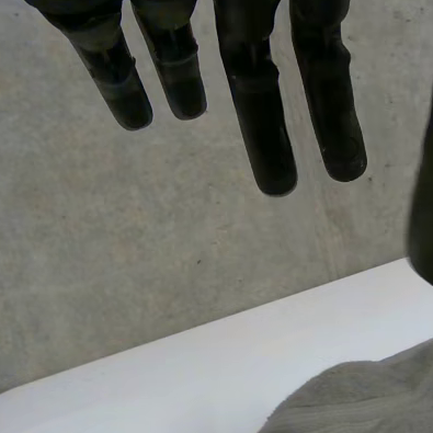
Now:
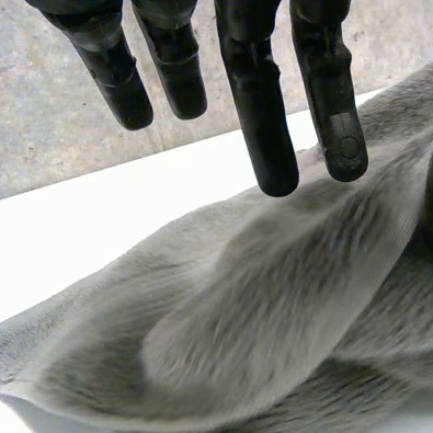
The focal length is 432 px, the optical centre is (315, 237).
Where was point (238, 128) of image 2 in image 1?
[402, 257]
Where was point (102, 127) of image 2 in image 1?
[291, 262]
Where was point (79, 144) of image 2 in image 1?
[273, 276]
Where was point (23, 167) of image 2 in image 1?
[233, 295]
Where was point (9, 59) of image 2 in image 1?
[233, 218]
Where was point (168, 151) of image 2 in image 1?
[340, 279]
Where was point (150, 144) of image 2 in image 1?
[327, 273]
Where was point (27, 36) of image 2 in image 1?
[246, 200]
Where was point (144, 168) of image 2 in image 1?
[321, 299]
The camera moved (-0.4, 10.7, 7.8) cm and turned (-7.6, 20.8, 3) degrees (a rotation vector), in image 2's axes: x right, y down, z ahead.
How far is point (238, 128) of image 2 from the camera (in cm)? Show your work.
Match in image 1: (402, 257)
Lens distortion: small
With the camera's turn undone = (402, 257) rotated by (7.6, -20.8, -3) degrees = (243, 199)
Shift in y = 199 − 128 = 71 px
Pixels from centre = 199 − 237 = -38 px
Depth = (focal length × move down − pixels from centre × move ahead) / shift = (432 × 10.7 − (-38) × 7.8) / 71 = (4622.4 − (-296.4)) / 71 = 4918.8 / 71 = 69.3 cm
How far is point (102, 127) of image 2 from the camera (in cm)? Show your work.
Match in image 1: (291, 262)
Lens distortion: small
With the camera's turn undone = (291, 262) rotated by (7.6, -20.8, -3) degrees = (123, 209)
Shift in y = 209 − 127 = 82 px
Pixels from centre = 209 − 237 = -28 px
Depth = (focal length × move down − pixels from centre × move ahead) / shift = (432 × 10.7 − (-28) × 7.8) / 82 = (4622.4 − (-218.4)) / 82 = 4840.8 / 82 = 59.0 cm
